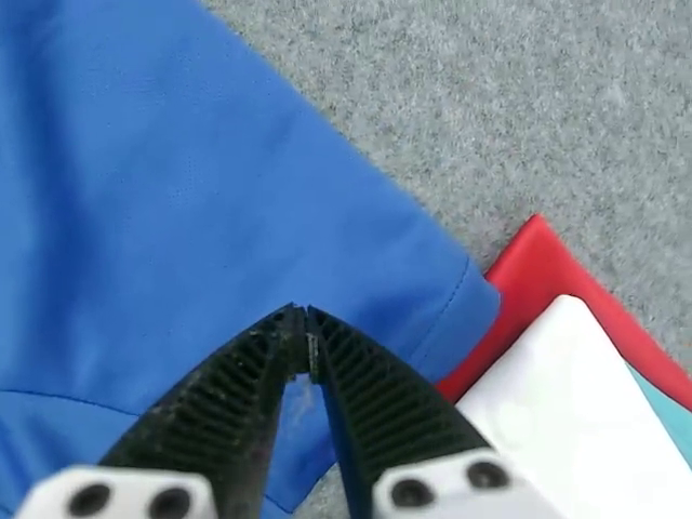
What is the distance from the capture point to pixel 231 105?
196 millimetres

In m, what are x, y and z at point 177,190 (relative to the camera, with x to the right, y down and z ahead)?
(-0.064, -0.024, 0.193)

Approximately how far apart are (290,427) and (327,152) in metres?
0.12

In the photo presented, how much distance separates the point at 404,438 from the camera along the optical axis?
3.48 inches

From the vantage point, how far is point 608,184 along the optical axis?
25.4cm

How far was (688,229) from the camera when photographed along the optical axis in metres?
0.27

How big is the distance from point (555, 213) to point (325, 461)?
161 mm

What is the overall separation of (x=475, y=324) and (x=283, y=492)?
0.11 metres

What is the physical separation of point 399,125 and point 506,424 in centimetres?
13.1

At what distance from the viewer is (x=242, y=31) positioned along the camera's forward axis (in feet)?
0.64

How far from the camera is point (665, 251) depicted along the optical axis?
27.0cm

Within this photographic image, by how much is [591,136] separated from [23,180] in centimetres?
25.4

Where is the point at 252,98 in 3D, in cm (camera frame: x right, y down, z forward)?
(-3.5, -6.2, 19.8)

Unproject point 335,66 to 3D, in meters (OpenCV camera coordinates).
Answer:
(-0.002, -0.078, 0.207)

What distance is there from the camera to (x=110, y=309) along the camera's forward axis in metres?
0.19

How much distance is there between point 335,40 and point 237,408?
16.3 centimetres

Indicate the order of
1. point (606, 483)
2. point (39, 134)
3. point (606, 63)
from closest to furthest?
point (39, 134) → point (606, 483) → point (606, 63)

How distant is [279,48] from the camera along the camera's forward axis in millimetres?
199

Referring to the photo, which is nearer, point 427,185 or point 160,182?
point 160,182

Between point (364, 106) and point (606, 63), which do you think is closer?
point (364, 106)

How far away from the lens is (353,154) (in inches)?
8.24

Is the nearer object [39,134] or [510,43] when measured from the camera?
[39,134]

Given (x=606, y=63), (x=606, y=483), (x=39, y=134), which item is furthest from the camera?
(x=606, y=63)
